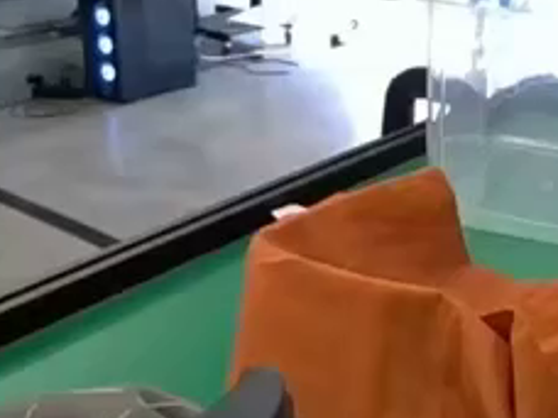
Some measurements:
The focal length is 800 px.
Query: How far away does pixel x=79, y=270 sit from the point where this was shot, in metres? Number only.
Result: 0.451
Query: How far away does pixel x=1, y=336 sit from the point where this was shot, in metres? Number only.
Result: 0.410
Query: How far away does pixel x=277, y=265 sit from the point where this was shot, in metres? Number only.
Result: 0.357
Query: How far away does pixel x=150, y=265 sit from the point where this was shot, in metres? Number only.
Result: 0.476
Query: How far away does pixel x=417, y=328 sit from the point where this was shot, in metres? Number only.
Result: 0.337
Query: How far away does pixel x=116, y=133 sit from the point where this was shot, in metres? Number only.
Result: 3.155
